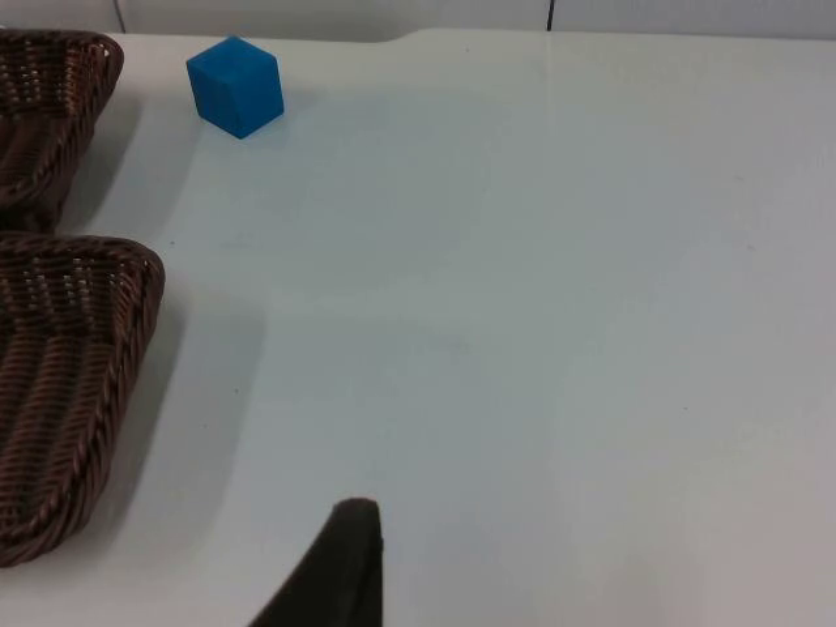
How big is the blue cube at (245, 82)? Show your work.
Physical size ~ 7.3 cm
Opposite edges: (197, 108), (277, 66)
Apparent size = sqrt((277 - 197)**2 + (108 - 66)**2) = 90 px
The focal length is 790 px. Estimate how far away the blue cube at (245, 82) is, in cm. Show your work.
Distance = focal length * physical size / apparent size = 790 * 7.3 / 90 = 64.1 cm
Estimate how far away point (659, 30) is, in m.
0.733
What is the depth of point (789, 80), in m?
0.681
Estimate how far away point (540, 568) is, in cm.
40.1
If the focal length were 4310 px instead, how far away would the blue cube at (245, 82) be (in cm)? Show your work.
Distance = focal length * physical size / apparent size = 4310 * 7.3 / 90 = 349.6 cm
